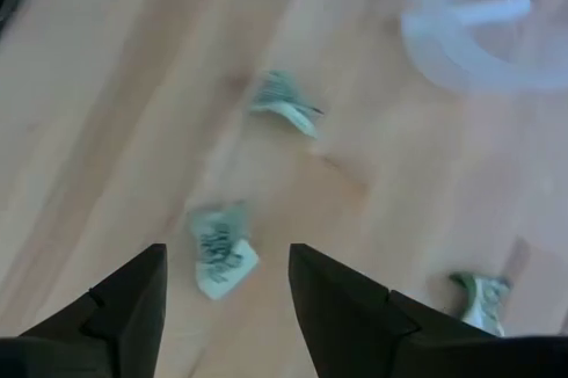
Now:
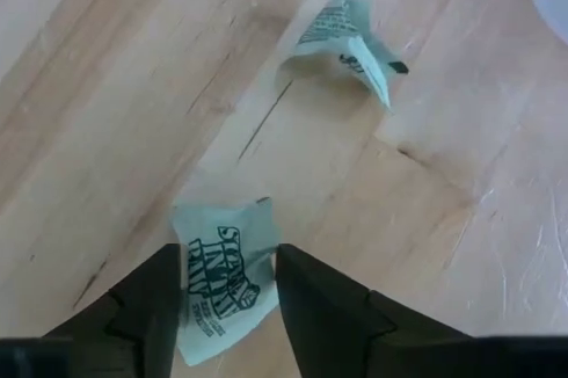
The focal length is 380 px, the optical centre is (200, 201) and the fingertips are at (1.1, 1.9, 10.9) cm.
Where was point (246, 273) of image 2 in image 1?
[231, 249]
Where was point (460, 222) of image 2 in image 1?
[361, 201]
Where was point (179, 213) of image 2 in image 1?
[190, 217]
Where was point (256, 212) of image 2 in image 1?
[237, 211]
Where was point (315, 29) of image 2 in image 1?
[261, 95]
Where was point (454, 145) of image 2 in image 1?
[357, 154]
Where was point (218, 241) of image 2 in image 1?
[215, 233]
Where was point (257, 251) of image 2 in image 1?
[239, 235]
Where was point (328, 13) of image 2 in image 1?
[268, 85]
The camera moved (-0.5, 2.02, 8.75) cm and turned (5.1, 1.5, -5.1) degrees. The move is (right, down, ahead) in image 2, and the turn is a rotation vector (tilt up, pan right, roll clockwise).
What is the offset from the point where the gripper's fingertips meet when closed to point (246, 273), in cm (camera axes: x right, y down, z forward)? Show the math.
Match in image 1: (231, 249)
Lens distortion: small
Corrected for the turn = (231, 249) rotated by (-5.1, -1.5, 5.1) degrees = (215, 286)
Parallax in x = 215 - 246 = -31 px
Pixels from centre = 215 - 200 = 15 px
Depth = (focal length * move right - pixels from centre * move ahead) / parallax = (380 * (-0.5) - 15 * 8.75) / (-31) = (-190 - 131.25) / (-31) = -321.25 / (-31) = 10.4 cm
Right of the camera = (x - centre x) * depth / focal length = (246 - 200) * 10.4 / 380 = 1.3 cm
Down from the camera = (y - centre y) * depth / focal length = (273 - 201) * 10.4 / 380 = 2.0 cm
From the fingertips = (right, down, depth) - fingertips = (1.3, 2.0, 10.4) - (1.1, 1.9, 10.9) = (0.2, 0.1, -0.5) cm
Would the fingertips close on that exact spot? yes
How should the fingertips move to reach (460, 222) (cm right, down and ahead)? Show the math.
Match in image 1: (361, 201)
Lens distortion: small
Corrected for the turn = (361, 201) rotated by (-5.1, -1.5, 5.1) degrees = (348, 249)
Parallax in x = 348 - 460 = -112 px
Pixels from centre = 348 - 200 = 148 px
Depth = (focal length * move right - pixels from centre * move ahead) / parallax = (380 * (-0.5) - 148 * 8.75) / (-112) = (-190 - 1295) / (-112) = -1485 / (-112) = 13.3 cm
Right of the camera = (x - centre x) * depth / focal length = (460 - 200) * 13.3 / 380 = 9.1 cm
Down from the camera = (y - centre y) * depth / focal length = (222 - 201) * 13.3 / 380 = 0.7 cm
From the fingertips = (right, down, depth) - fingertips = (9.1, 0.7, 13.3) - (1.1, 1.9, 10.9) = (8.0, -1.2, 2.4) cm
Would the fingertips close on that exact spot? no
